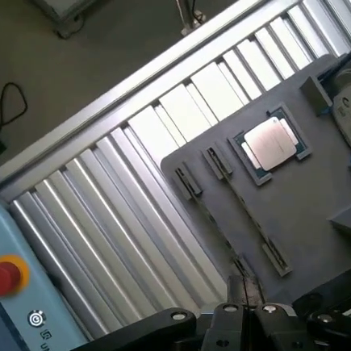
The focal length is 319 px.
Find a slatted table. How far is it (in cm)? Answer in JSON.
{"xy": [119, 210], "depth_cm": 33.8}
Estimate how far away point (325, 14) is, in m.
0.32
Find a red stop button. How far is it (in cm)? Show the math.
Pixel: (0, 277)
Endpoints: (0, 262), (0, 295)
Span in the image = 295 − 262 = 33 px
True span ≈ 2.9 cm
Distance from the camera = focal length × true span / span in the image = 319 × 2.9 / 33 = 28.0 cm
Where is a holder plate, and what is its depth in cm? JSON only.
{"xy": [313, 202], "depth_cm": 32.1}
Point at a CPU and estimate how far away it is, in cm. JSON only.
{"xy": [273, 144], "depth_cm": 30.6}
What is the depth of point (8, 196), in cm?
33.9
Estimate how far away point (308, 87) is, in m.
0.29
